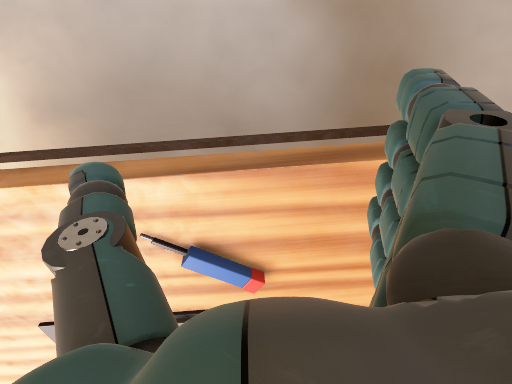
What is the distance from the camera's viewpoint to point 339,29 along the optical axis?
0.92 metres

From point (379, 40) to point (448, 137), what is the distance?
1077mm

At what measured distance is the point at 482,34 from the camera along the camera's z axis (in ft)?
3.13

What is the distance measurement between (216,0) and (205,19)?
0.06 meters

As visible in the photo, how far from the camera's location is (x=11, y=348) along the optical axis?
0.53 m

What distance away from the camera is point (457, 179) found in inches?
2.34

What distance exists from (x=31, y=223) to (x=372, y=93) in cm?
110.6

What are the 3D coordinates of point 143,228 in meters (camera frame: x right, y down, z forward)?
(-0.148, 0.048, 0.360)

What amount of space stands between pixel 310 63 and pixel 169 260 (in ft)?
2.85

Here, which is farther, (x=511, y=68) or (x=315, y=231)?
(x=511, y=68)

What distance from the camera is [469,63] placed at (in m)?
1.01

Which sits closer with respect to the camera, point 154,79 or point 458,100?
point 458,100

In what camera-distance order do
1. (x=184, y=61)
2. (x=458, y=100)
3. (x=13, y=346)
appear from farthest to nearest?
(x=184, y=61)
(x=13, y=346)
(x=458, y=100)

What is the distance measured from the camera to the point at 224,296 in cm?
46.1

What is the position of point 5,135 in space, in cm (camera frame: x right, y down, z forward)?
(-99.0, -22.3, 107.7)

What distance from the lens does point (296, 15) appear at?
35.09 inches

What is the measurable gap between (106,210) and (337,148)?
0.934 feet

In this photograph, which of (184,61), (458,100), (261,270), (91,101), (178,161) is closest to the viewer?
(458,100)

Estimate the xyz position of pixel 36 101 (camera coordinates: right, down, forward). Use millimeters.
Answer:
(-811, -334, 1007)

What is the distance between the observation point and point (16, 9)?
2.765 feet

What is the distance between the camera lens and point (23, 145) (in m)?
1.11

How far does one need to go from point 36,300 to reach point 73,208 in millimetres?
445
